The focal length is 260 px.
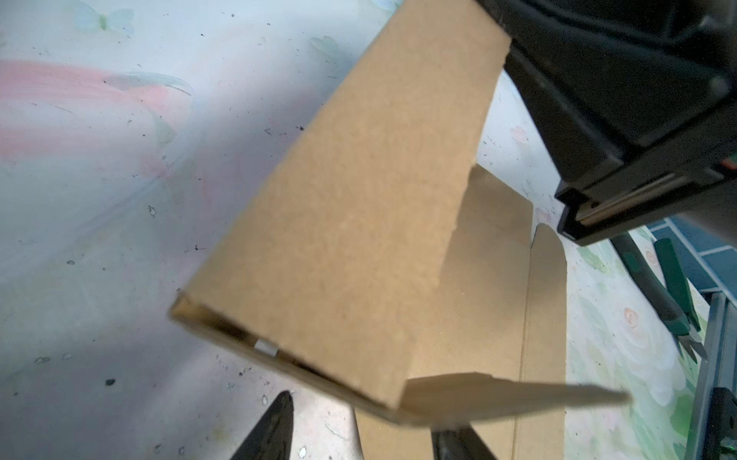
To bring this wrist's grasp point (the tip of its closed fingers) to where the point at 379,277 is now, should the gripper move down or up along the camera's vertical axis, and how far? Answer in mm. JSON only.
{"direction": "up", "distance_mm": 46}

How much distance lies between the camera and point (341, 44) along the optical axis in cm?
31.2

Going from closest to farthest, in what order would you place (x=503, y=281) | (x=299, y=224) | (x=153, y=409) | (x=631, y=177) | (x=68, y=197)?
(x=299, y=224)
(x=631, y=177)
(x=153, y=409)
(x=68, y=197)
(x=503, y=281)

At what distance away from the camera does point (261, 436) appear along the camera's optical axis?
7.1cm

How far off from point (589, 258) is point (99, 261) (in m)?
0.490

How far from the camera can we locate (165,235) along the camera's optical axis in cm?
17.0

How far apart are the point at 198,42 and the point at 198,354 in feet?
0.839

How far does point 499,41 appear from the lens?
0.093 metres

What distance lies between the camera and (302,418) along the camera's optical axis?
16.0cm

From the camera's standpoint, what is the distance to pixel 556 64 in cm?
8.8

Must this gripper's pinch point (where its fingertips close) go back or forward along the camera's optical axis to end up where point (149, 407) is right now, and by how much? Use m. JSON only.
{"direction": "forward", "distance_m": 0.043}

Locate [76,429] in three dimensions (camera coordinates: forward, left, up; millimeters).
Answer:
(125, 138, -81)

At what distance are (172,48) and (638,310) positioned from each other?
1.925 ft

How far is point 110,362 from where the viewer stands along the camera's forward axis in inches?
5.44

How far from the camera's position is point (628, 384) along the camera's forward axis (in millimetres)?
278

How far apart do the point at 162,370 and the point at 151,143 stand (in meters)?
0.149

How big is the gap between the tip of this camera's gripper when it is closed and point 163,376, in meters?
0.119

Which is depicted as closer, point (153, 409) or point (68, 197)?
point (153, 409)

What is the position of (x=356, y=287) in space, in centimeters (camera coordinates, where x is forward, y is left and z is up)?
(5.2, 0.1, -0.7)

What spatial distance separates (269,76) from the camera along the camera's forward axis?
252 millimetres

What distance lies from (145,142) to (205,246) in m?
0.087

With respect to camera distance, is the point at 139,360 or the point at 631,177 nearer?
the point at 631,177

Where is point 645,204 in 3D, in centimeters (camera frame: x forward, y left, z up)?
(9.8, -10.9, 1.7)

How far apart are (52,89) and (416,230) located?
0.272 metres

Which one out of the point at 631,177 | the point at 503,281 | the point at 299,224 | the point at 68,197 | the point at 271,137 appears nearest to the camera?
the point at 299,224

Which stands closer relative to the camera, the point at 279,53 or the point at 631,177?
the point at 631,177

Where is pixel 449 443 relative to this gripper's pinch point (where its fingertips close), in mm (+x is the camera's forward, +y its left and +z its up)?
(-25, -25, 3)
